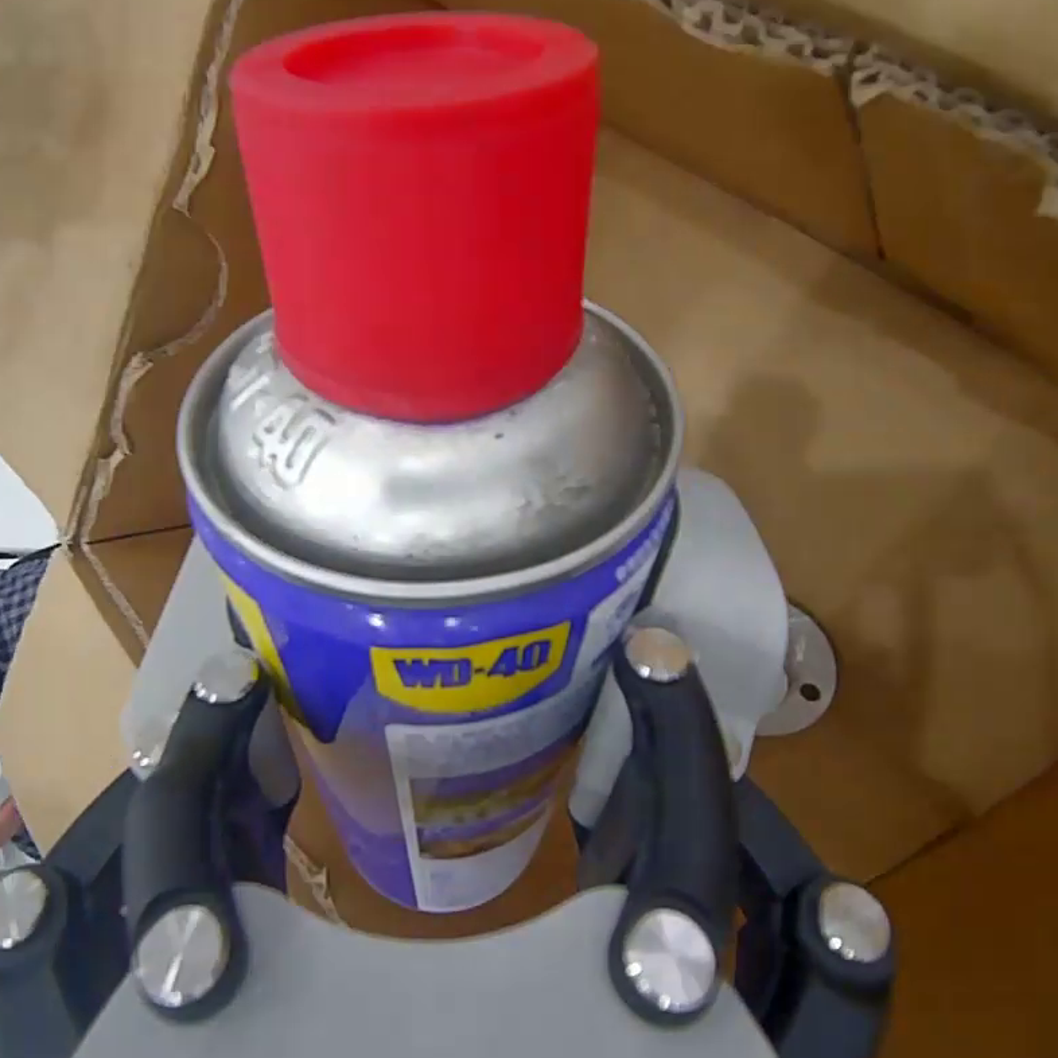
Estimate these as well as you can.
what depth is the blue spray can at
I need it in mm. Reply in plain English.

The blue spray can sits 66 millimetres from the camera.

what depth is the red cap at
I need it in mm. Reply in plain English.

The red cap sits 55 millimetres from the camera.

what depth is the small metal fitting at
I need it in mm. Reply in plain English.

The small metal fitting sits 227 millimetres from the camera.

What's the actual width across the red cap? I need it in mm. Reply in plain English.

The span of the red cap from edge to edge is 33 millimetres.

